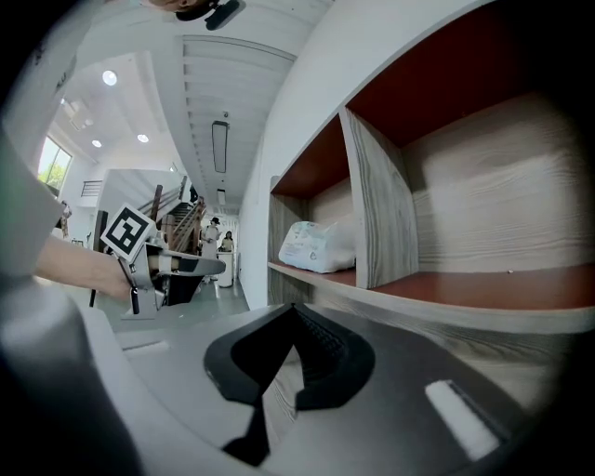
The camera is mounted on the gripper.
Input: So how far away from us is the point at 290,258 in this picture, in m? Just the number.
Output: 0.252
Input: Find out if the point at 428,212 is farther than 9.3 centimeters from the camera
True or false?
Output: true
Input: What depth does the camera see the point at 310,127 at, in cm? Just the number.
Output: 50.2
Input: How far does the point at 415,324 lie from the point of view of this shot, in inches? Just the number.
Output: 6.0
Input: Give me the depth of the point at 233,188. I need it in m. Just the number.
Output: 3.557
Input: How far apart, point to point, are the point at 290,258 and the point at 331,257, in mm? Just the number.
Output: 84
